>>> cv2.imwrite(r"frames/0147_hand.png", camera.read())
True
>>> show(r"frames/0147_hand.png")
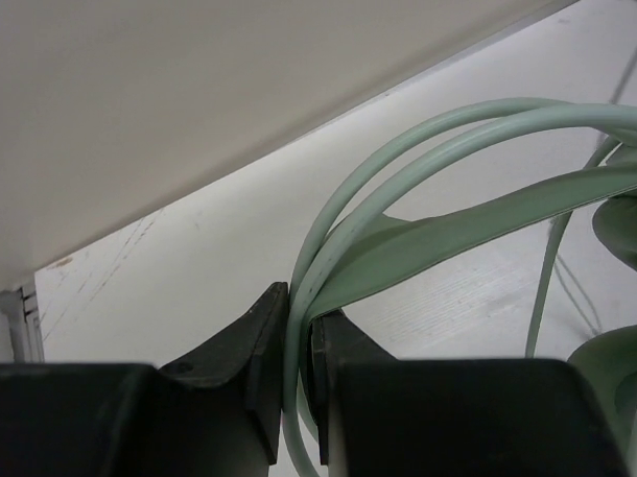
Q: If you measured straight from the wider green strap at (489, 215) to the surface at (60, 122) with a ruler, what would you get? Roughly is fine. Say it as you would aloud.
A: Fifty-four centimetres.
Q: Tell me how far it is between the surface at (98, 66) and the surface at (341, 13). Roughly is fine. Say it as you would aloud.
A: Thirty-one centimetres.
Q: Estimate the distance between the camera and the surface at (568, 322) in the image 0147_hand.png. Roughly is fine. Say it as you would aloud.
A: Forty-nine centimetres.
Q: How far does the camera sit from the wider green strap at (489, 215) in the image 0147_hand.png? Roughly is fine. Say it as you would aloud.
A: Twelve centimetres.
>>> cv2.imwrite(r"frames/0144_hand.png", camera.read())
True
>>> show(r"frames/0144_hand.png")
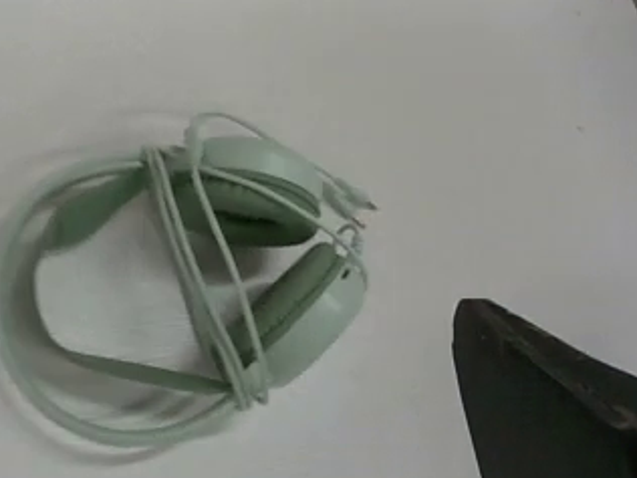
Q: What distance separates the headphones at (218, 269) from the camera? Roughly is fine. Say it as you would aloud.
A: Fifty-five centimetres.
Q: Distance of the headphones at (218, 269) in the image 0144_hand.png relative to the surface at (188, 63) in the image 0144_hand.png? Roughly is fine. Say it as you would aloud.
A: Seventeen centimetres.
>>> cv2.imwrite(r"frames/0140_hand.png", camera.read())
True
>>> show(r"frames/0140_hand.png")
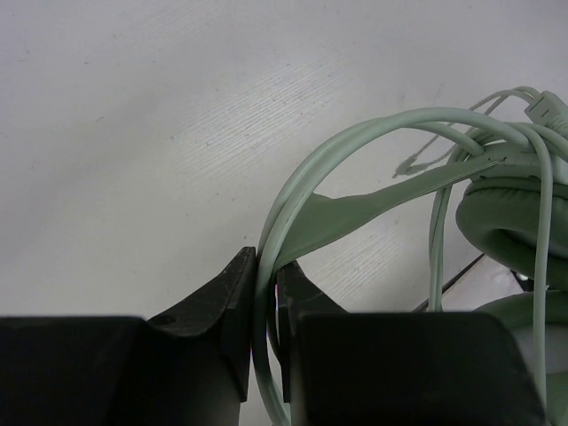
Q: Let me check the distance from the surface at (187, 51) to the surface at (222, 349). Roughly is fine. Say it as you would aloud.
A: Forty-three centimetres.
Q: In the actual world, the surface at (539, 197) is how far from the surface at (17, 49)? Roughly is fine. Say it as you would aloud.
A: Forty-nine centimetres.
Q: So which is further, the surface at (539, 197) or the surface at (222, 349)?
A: The surface at (539, 197).
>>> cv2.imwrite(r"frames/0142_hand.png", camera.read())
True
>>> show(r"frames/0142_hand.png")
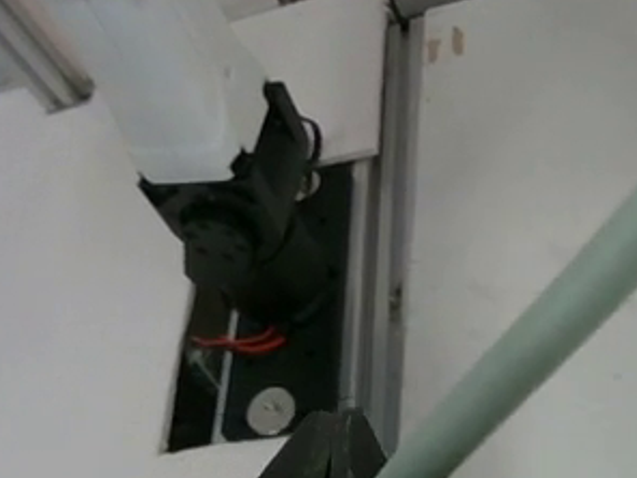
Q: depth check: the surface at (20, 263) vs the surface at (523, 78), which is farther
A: The surface at (20, 263).
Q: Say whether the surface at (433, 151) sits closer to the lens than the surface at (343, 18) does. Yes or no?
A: Yes.
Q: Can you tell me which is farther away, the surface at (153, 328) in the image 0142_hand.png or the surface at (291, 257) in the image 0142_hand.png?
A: The surface at (153, 328) in the image 0142_hand.png.
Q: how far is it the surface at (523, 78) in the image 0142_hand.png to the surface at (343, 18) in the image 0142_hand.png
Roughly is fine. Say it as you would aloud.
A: Eighteen centimetres.
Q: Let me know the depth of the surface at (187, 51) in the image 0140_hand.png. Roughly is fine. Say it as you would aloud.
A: Forty-one centimetres.
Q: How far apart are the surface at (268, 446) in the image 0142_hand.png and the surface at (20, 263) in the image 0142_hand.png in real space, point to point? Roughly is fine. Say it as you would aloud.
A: Thirty centimetres.
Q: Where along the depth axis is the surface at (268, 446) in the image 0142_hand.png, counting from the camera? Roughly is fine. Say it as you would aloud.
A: Forty-seven centimetres.
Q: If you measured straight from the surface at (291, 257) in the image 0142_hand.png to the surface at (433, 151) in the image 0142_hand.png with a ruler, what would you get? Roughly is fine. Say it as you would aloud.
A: Fourteen centimetres.
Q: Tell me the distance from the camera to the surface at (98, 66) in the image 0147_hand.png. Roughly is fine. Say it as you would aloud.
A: Forty-seven centimetres.
